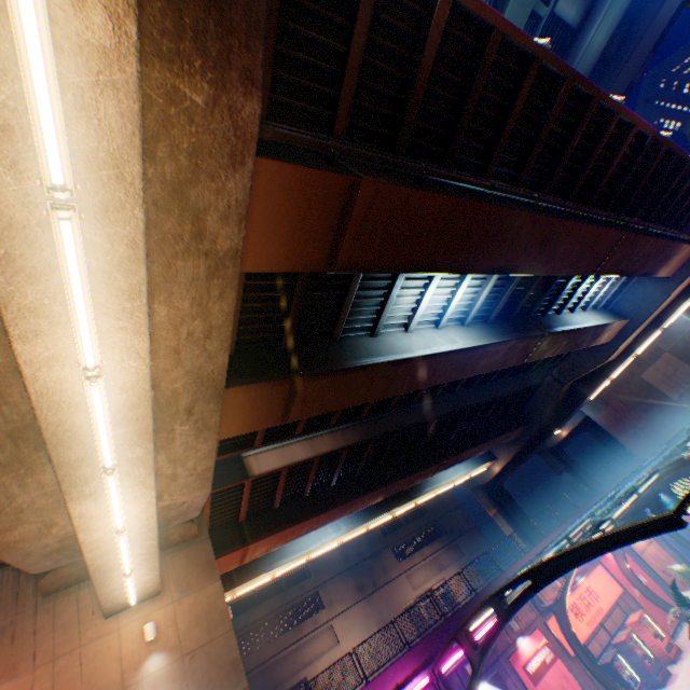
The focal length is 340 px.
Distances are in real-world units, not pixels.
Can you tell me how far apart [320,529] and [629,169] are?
25.4m

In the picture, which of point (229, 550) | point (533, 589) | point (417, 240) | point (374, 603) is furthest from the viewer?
point (374, 603)

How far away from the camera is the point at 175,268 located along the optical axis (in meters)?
5.25

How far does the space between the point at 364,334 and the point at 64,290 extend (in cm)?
935

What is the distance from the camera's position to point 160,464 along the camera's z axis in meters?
8.01

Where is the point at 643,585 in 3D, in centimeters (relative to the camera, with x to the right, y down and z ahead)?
(1729, 1398, 2002)

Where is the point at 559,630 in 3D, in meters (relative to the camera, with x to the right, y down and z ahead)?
(11.08, 14.76, 17.86)

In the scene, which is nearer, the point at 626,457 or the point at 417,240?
the point at 417,240

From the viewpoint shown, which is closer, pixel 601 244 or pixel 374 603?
pixel 601 244

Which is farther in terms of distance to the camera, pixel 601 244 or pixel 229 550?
pixel 229 550

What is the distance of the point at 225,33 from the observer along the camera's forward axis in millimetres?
3949

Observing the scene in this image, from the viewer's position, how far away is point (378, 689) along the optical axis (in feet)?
46.7

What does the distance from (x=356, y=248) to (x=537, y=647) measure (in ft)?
70.7

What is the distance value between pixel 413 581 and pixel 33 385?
143 feet

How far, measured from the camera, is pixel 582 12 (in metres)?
27.0

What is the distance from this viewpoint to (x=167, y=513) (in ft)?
33.4

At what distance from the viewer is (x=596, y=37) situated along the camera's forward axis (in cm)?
2758

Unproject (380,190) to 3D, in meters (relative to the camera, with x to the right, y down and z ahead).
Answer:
(0.73, -3.21, 7.16)

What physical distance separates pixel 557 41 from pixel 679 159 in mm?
19804

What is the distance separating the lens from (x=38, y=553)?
827cm

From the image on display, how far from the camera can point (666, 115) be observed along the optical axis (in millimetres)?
79625

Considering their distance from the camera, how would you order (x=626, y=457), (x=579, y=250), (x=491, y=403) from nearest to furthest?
1. (x=579, y=250)
2. (x=491, y=403)
3. (x=626, y=457)

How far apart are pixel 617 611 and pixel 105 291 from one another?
95.6 feet
